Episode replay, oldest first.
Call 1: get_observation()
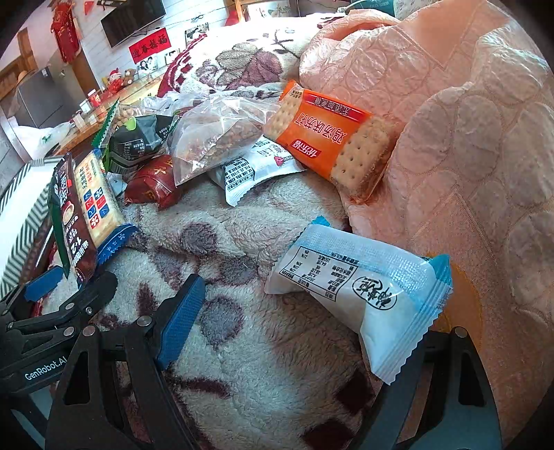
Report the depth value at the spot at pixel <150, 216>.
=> From the viewpoint of this photo, the spot at pixel <150, 216> is 126 mm away.
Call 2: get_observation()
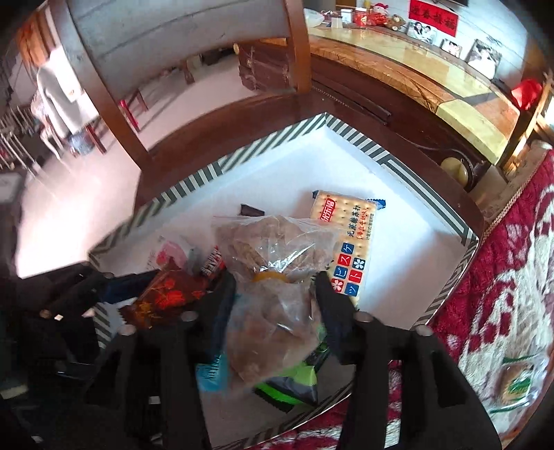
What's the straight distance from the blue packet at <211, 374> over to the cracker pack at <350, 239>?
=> The straight-line distance between the blue packet at <211, 374> and the cracker pack at <350, 239> is 140 mm.
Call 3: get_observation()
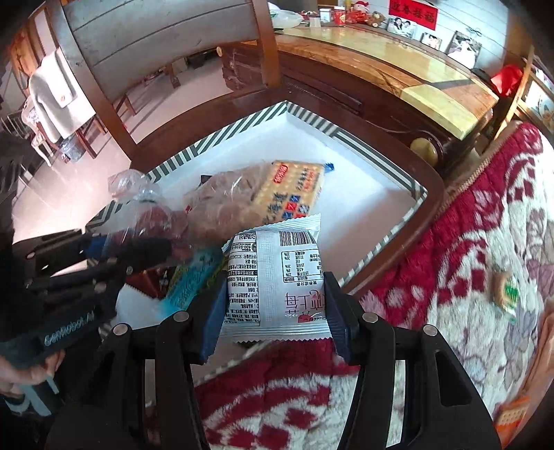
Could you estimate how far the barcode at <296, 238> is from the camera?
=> The camera sees the barcode at <296, 238> at a depth of 118 mm.
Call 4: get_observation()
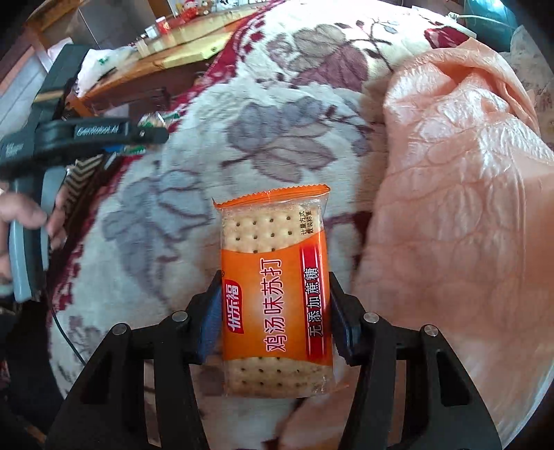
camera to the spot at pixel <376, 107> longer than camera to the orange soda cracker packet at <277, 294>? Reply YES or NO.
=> YES.
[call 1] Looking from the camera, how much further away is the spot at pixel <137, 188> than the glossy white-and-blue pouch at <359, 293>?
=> Along the optical axis, the spot at pixel <137, 188> is offset behind the glossy white-and-blue pouch at <359, 293> by 71 mm.
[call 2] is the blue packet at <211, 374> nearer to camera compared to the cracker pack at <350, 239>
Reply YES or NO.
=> YES.
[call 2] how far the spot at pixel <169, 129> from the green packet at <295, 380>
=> Between the spot at pixel <169, 129> and the green packet at <295, 380>, the distance is 1385 mm.
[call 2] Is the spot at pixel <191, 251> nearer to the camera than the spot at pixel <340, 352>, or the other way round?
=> The spot at pixel <340, 352> and the spot at pixel <191, 251> differ in depth, and the closer of them is the spot at pixel <340, 352>.
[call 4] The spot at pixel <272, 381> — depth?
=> Looking through the camera, the spot at pixel <272, 381> is about 84 mm away.
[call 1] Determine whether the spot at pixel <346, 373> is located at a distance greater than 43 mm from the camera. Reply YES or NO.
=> YES.
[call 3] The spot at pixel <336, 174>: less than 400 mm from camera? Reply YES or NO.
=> YES.
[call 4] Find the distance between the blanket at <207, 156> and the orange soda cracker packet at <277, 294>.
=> The vector from the blanket at <207, 156> to the orange soda cracker packet at <277, 294> has a length of 165 mm.
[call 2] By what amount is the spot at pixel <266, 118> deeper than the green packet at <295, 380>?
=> The additional distance from the camera to the spot at pixel <266, 118>, beyond the green packet at <295, 380>, is 202 mm.
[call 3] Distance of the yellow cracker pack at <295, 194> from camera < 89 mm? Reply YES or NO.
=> NO.
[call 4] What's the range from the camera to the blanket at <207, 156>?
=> The distance between the lens and the blanket at <207, 156> is 204 mm.
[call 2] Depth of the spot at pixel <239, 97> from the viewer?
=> Looking through the camera, the spot at pixel <239, 97> is about 1187 mm away.
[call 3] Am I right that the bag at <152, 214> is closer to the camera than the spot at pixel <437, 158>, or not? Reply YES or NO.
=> YES.
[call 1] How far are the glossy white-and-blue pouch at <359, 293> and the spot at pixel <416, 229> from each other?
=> The distance from the glossy white-and-blue pouch at <359, 293> to the spot at pixel <416, 229> is 51 mm.
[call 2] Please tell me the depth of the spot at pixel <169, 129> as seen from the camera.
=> Along the camera's viewing axis, the spot at pixel <169, 129> is 1104 mm out.
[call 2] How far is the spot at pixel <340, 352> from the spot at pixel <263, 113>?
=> The spot at pixel <263, 113> lies at a distance from the spot at pixel <340, 352> of about 335 mm.
